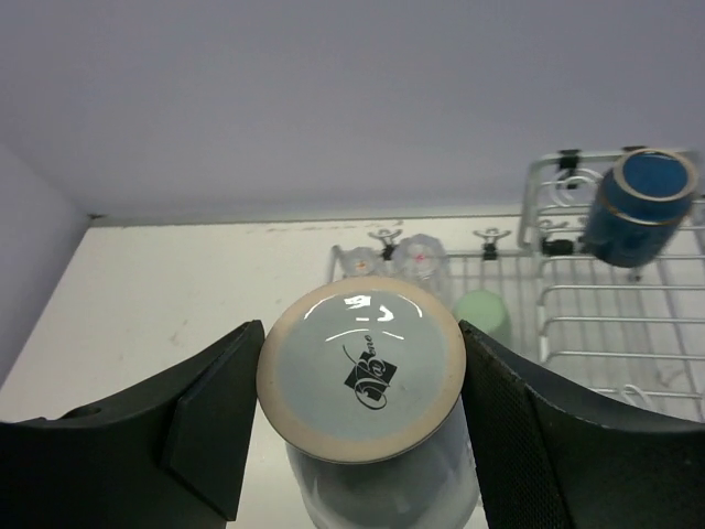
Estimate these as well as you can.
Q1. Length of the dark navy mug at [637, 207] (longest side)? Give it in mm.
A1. about 94 mm

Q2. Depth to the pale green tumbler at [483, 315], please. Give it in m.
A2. about 0.459 m

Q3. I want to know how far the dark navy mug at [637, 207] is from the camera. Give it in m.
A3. about 0.306 m

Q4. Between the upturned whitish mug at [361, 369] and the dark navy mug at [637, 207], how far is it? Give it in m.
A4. about 0.271 m

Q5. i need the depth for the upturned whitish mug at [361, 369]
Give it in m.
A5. about 0.136 m

